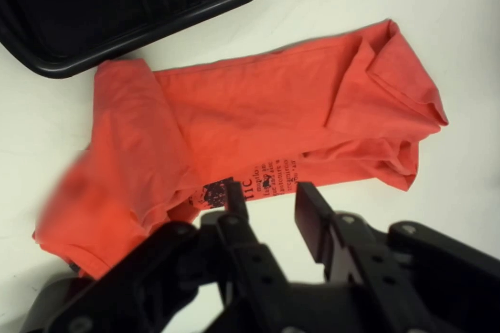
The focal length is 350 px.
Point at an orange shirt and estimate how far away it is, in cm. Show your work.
Location: (258, 108)
Edge pixels: (60, 181), (429, 76)
Size in pixels = sqrt((429 - 60)^2 + (181 - 76)^2) = 384 px
Actual size: about 39.5 cm
Distance = focal length * actual size / size in pixels = 350 * 39.5 / 384 = 36.0 cm
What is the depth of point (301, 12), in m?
0.346
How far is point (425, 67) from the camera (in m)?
0.381
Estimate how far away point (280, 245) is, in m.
0.441
